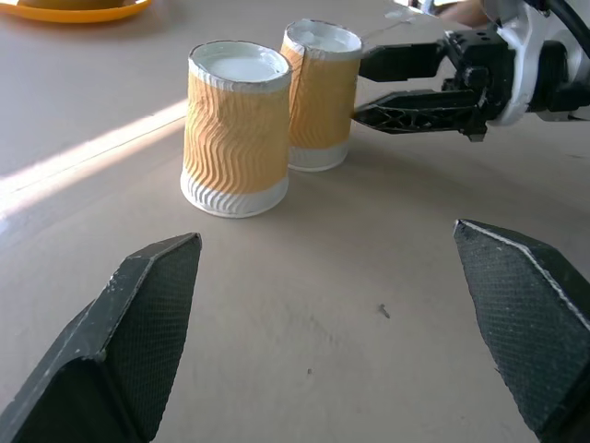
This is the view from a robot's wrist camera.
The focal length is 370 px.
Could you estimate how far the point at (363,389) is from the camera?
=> approximately 16.4 centimeters
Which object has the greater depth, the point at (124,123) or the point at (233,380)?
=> the point at (124,123)
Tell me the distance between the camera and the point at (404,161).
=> approximately 29.9 centimeters
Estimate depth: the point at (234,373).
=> approximately 15.9 centimeters
